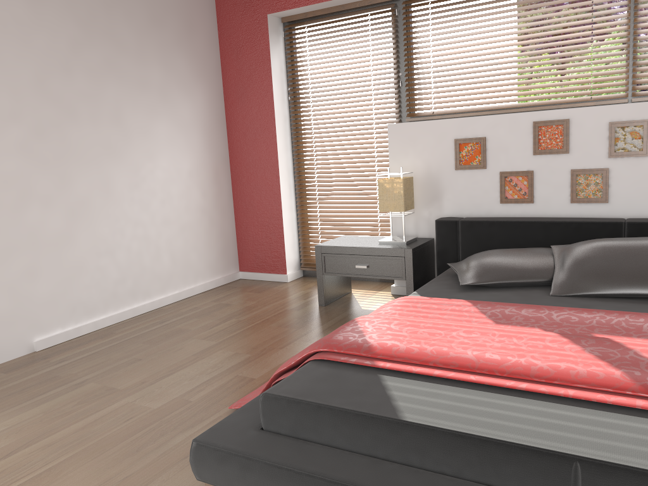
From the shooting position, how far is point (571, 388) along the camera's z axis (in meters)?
1.62

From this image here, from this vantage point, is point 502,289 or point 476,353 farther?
point 502,289

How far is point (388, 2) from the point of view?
13.2 ft

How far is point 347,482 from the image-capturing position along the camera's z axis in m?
1.48

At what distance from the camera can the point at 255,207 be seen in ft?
15.3

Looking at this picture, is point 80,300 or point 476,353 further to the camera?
point 80,300

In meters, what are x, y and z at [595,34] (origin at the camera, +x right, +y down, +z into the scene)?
(1.66, -1.27, 3.43)

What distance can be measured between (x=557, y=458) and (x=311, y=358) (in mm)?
915

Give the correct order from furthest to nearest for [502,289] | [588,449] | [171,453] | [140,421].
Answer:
[502,289], [140,421], [171,453], [588,449]

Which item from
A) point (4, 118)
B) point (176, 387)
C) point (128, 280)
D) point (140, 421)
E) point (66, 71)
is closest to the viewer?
point (140, 421)

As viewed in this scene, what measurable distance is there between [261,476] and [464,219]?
91.3 inches

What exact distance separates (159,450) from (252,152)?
2.93m

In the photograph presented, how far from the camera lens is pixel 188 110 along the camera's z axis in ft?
14.1

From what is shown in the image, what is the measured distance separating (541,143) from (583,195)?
0.39 m

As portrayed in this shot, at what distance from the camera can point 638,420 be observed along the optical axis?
1.46 m

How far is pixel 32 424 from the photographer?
2.34m

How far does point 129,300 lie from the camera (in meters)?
3.86

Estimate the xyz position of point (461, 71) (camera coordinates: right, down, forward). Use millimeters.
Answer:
(937, -1165, 3820)

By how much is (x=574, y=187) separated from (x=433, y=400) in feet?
7.14

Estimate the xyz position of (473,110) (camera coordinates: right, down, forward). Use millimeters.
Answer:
(1014, -898, 3801)

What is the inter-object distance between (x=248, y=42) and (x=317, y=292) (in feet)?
6.68

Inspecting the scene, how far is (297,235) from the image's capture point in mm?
4736

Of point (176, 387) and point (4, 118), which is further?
point (4, 118)
